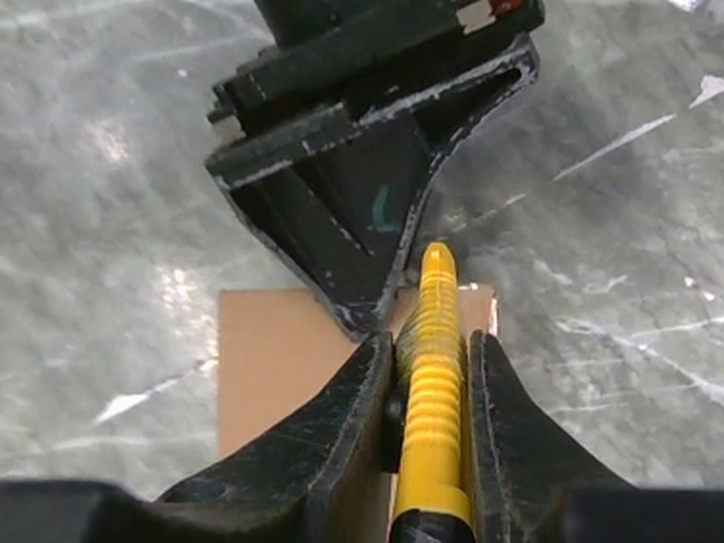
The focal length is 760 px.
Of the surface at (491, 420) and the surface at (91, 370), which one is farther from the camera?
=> The surface at (91, 370) lies farther out.
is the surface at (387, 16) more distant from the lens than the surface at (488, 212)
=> no
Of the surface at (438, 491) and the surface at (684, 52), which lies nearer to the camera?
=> The surface at (438, 491) is in front.
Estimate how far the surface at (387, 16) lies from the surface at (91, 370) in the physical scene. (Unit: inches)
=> Roughly 8.8 in in a straight line.
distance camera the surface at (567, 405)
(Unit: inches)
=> That's 12.6 in.
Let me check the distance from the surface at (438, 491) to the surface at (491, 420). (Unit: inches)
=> About 0.4 in apart.
